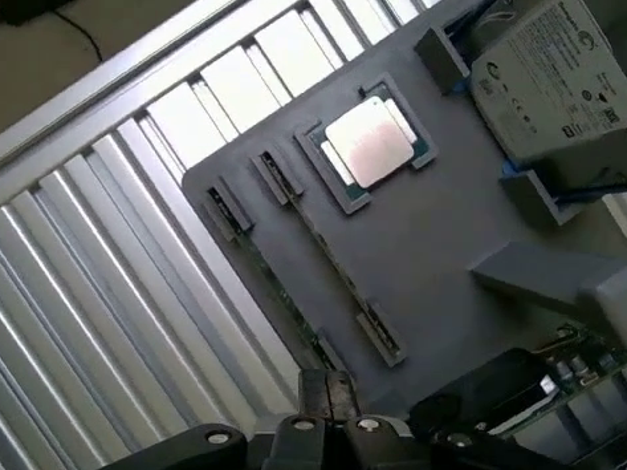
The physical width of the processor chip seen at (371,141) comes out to five centimetres.
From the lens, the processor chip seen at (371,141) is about thirty centimetres away.
